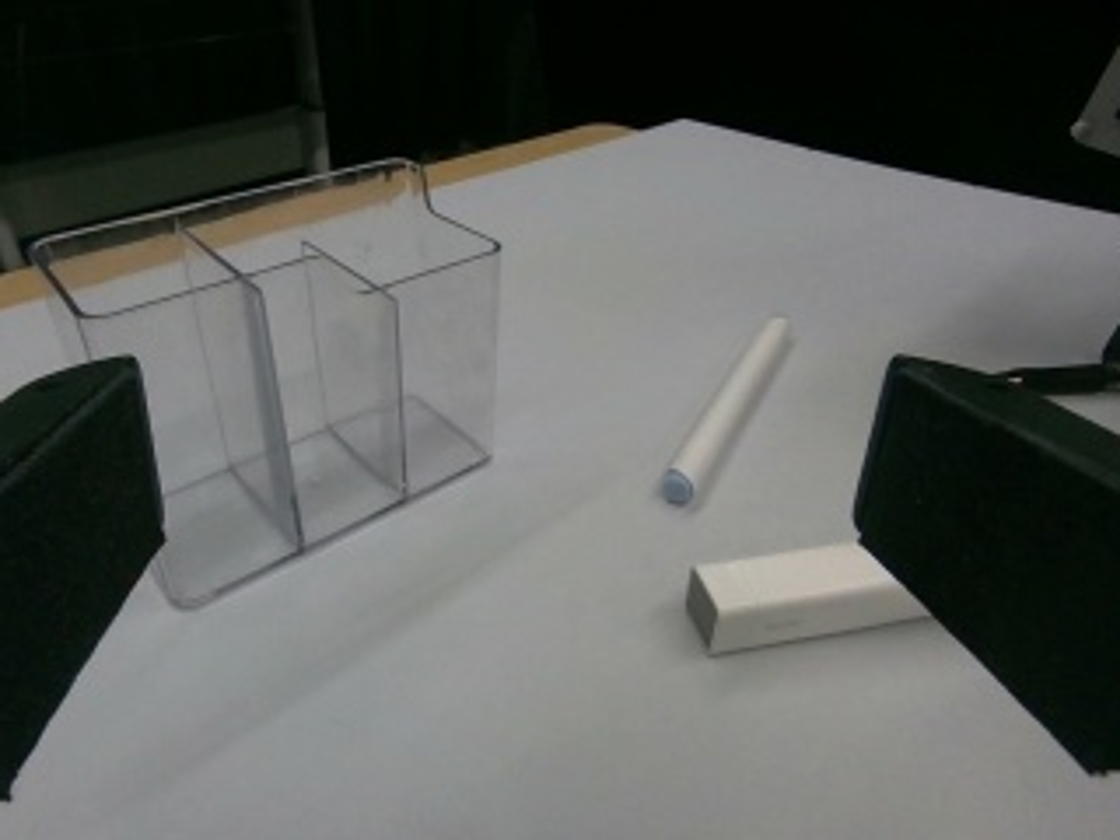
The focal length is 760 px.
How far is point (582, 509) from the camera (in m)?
0.272
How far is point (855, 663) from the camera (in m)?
0.217
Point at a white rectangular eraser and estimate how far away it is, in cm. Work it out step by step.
Position in the image: (792, 596)
Edge pixels: (797, 554), (811, 634)
Size in the image = √((811 − 797)² + (634 − 554)²) = 81 px
Actual size ≈ 2.3 cm
Depth = focal length × actual size ÷ size in the image = 760 × 2.3 ÷ 81 = 21.6 cm
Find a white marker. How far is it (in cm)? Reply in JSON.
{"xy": [719, 421], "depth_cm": 29.5}
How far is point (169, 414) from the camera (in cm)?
19.8
